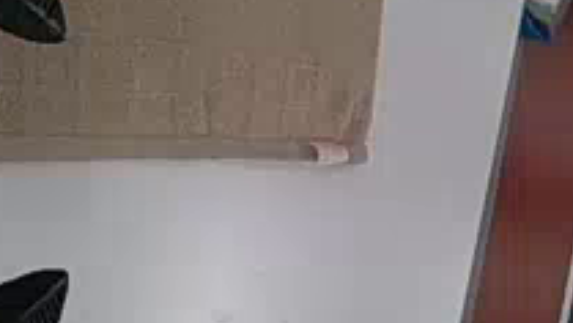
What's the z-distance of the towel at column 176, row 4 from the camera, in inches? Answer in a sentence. The towel at column 176, row 4 sits 14.3 in from the camera.
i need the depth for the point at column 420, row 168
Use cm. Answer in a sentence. Along the camera's viewing axis, the point at column 420, row 168 is 54.1 cm out.
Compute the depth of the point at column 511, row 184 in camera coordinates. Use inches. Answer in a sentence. The point at column 511, row 184 has a depth from the camera of 92.7 in.
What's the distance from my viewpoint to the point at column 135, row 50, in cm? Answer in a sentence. The point at column 135, row 50 sits 34.9 cm from the camera.
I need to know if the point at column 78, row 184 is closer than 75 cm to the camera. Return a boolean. True
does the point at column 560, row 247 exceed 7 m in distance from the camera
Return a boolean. False
